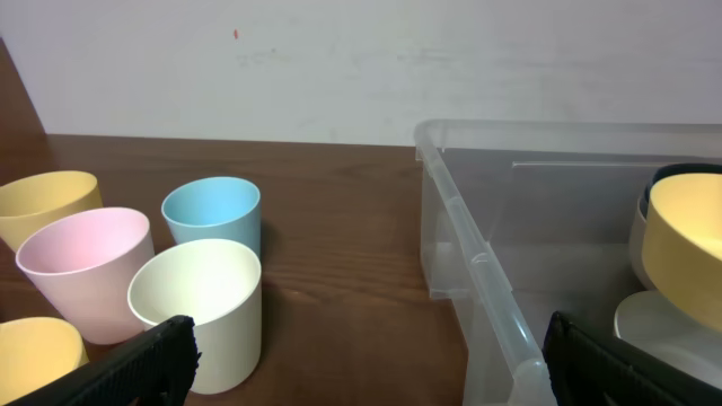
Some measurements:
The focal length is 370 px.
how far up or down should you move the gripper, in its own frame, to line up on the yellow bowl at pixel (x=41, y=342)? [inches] The gripper should go 3.3in down.
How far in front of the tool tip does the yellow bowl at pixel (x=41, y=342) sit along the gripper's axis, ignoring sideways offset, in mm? Estimated 75mm.
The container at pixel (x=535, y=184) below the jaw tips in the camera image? No.
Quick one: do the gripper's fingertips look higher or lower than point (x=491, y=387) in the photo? The gripper's fingertips are higher in the photo.
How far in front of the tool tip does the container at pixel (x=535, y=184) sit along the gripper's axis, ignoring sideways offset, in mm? Estimated 251mm.
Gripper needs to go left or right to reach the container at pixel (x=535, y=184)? Hmm, right.
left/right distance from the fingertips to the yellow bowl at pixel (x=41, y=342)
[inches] About 7.0in to the left, I think.
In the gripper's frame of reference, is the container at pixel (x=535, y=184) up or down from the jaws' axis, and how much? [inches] The gripper should go 2.6in down.
